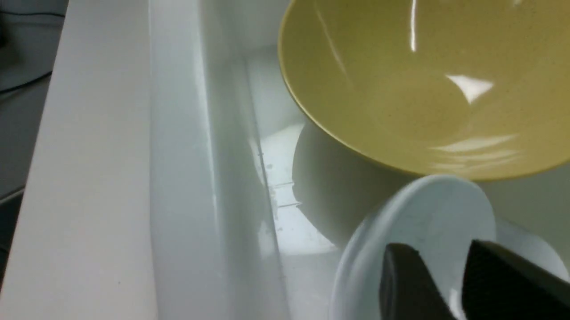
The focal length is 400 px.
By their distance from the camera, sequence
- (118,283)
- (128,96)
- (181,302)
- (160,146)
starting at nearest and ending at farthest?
1. (181,302)
2. (160,146)
3. (118,283)
4. (128,96)

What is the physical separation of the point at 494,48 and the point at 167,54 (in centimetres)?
25.3

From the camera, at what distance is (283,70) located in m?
0.270

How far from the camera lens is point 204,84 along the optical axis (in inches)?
8.01

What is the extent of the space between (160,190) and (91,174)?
0.725 feet

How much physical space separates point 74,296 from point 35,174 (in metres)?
0.126

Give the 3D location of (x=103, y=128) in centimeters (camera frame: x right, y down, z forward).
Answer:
(-17.5, -3.6, 37.4)

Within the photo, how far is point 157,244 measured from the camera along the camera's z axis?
0.498 ft

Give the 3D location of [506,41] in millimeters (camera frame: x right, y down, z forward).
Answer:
(166, -98, 316)

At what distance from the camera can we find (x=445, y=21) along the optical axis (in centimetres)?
34.1

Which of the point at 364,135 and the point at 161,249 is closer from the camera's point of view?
the point at 161,249

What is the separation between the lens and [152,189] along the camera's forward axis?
165 mm

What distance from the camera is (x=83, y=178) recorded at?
1.139 feet

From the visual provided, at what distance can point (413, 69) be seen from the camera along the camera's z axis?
1.145 feet

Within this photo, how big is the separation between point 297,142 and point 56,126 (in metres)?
0.231

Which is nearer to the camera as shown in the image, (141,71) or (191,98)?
(191,98)

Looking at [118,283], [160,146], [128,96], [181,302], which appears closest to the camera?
[181,302]

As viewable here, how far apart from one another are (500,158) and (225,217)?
0.182m

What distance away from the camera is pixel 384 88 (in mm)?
344

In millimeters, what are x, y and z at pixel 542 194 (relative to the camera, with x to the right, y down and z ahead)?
(184, 20, 299)

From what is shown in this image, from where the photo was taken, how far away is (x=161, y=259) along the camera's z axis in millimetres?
149

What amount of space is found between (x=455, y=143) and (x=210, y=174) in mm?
209

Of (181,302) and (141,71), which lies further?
(141,71)
